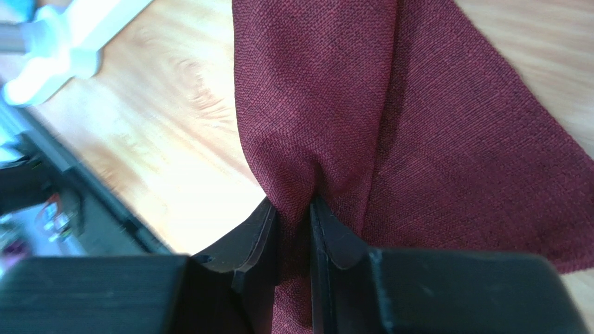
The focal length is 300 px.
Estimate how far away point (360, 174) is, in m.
0.132
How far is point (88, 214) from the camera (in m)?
0.379
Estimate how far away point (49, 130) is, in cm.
40.5
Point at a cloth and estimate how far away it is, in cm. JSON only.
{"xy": [395, 123], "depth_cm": 12.5}
